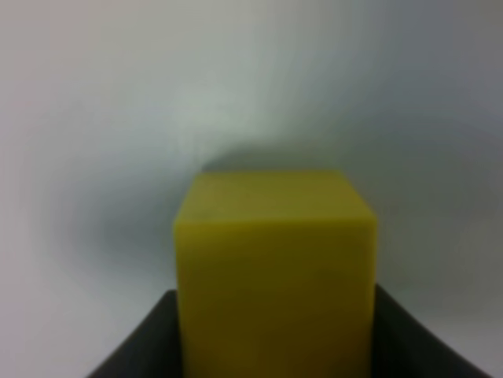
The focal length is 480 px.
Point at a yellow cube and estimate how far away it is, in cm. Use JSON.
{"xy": [275, 268], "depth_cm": 10.2}
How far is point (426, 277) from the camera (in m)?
0.149
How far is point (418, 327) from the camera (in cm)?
9.3
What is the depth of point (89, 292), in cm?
16.0
